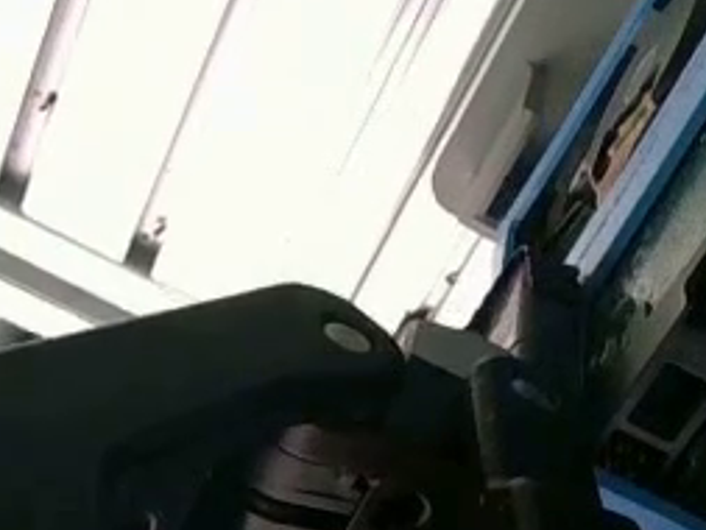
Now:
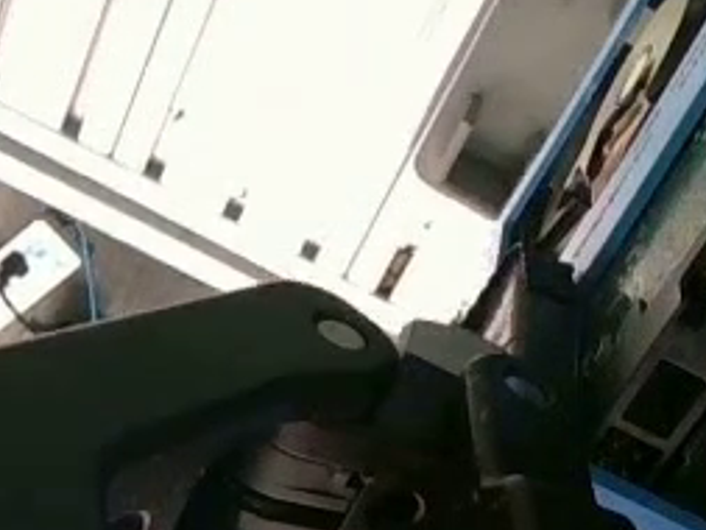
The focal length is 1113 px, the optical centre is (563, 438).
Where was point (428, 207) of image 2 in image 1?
[452, 253]
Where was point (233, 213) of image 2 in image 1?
[141, 258]
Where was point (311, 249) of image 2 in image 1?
hidden
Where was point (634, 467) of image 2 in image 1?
moved
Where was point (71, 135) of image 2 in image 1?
out of view
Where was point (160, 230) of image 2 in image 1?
[26, 284]
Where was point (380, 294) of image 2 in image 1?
hidden
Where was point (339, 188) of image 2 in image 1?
[308, 218]
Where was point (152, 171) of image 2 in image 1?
[8, 192]
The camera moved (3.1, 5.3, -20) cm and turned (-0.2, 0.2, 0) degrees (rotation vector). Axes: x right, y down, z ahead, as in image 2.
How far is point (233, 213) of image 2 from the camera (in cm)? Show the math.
In image 1: (141, 258)
Lens distortion: small
Corrected for the turn = (141, 258) rotated by (0.2, -0.2, 0) degrees = (136, 254)
Parallax in x = 136 - 233 = -97 px
Pixels from centre = 136 - 563 = -427 px
Depth = (focal length * move right - pixels from centre * move ahead) / parallax = (1113 * 3.1 - (-427) * (-20)) / (-97) = (3450.3 - 8540) / (-97) = -5089.7 / (-97) = 52.5 cm
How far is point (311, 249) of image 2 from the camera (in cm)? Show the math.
In image 1: hidden, so can't triangulate
Estimated depth ~ 53.9 cm
